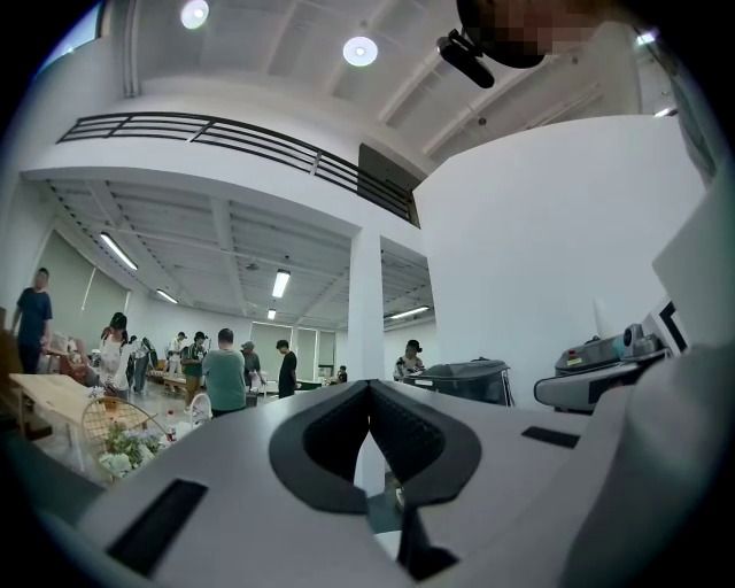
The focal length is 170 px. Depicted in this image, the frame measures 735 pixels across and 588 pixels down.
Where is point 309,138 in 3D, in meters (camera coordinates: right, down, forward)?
(-0.901, -2.501, 2.110)

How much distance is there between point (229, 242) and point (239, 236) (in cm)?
17.9

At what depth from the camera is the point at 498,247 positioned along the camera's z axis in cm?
140.0

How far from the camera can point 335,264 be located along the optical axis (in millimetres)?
2834

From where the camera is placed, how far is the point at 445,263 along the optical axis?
1.92m

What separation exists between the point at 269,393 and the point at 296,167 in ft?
21.15

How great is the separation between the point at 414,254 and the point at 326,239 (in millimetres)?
1145

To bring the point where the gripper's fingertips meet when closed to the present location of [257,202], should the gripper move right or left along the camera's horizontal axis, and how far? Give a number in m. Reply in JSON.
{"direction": "left", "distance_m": 0.964}

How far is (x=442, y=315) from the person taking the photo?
1821 millimetres

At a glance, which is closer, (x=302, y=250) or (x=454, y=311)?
(x=454, y=311)

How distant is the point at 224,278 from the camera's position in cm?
305.2

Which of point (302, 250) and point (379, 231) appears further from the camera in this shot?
point (302, 250)

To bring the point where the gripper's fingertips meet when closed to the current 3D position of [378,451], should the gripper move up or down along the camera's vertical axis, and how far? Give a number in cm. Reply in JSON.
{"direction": "down", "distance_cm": 111.2}

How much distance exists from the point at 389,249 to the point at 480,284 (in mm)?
1065

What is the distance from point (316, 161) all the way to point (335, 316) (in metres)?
4.25

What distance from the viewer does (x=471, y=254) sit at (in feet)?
5.40

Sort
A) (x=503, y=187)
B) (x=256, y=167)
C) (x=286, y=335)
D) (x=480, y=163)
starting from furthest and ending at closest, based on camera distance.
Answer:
1. (x=286, y=335)
2. (x=480, y=163)
3. (x=503, y=187)
4. (x=256, y=167)

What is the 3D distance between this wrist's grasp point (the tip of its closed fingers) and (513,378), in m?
1.65

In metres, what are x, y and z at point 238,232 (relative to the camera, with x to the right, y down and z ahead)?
(-1.684, -0.841, 1.907)

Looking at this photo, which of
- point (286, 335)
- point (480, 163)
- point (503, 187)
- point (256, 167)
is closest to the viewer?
point (256, 167)

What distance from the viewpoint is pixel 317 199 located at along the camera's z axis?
1.47 metres

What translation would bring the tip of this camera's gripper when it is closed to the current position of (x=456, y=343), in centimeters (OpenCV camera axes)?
(89.8, 42.8, 149.9)

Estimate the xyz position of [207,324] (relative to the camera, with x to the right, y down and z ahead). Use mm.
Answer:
(-4703, 830, 4042)

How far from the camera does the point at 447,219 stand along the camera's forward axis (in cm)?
198.0

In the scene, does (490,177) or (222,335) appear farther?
(222,335)

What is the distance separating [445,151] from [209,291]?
24.557ft

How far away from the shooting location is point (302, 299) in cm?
436.6
